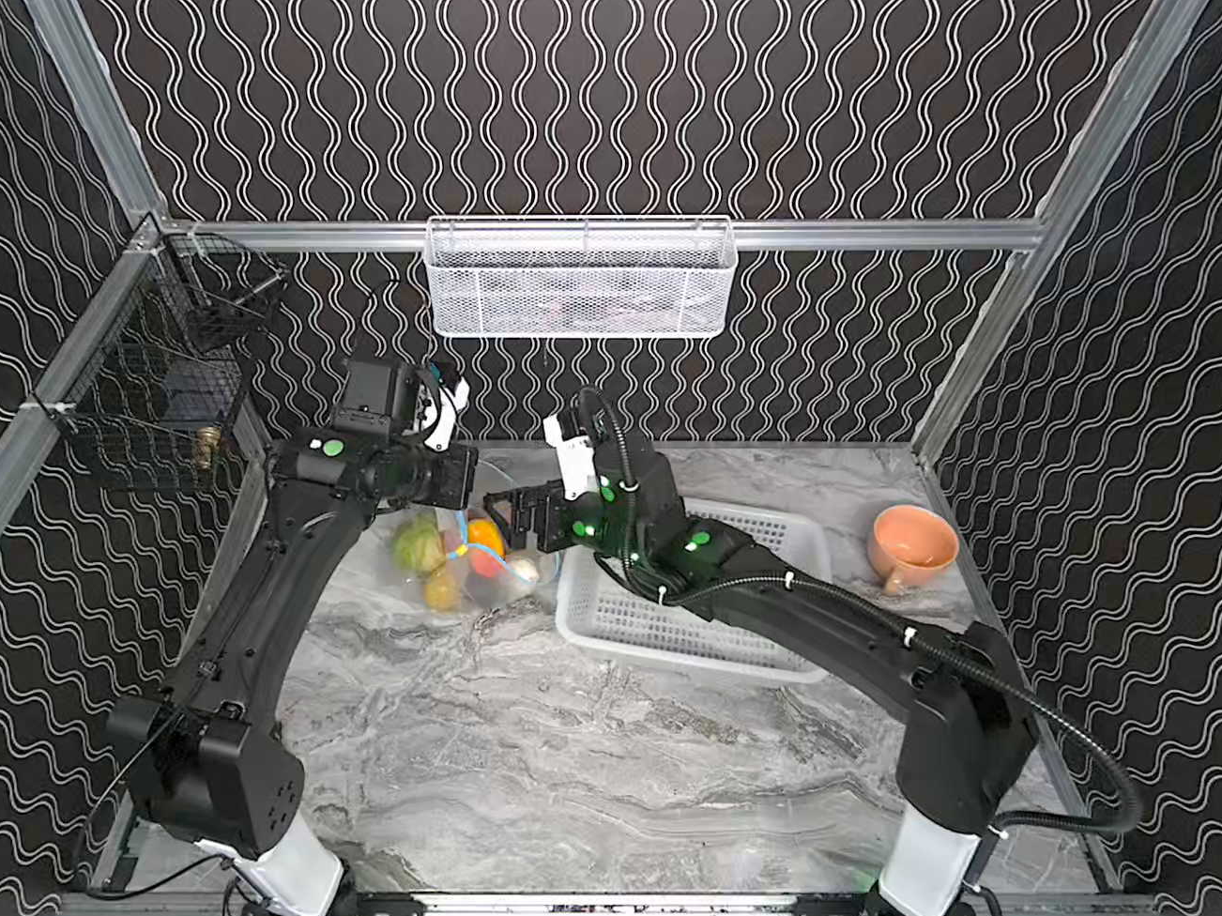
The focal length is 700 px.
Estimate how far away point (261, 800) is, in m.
0.457
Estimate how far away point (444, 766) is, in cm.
88.0
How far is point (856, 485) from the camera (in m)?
1.177
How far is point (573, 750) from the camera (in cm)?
89.4
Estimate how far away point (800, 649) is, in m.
0.549
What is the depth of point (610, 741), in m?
0.902
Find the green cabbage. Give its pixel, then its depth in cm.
(420, 542), 100.2 cm
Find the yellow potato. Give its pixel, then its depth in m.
(444, 589), 0.964 m
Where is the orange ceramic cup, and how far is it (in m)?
(907, 544), 1.065 m
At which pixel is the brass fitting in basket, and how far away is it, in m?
(206, 436), 0.829 m
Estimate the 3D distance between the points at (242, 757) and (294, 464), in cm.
22.1
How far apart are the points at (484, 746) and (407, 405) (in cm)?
48.0
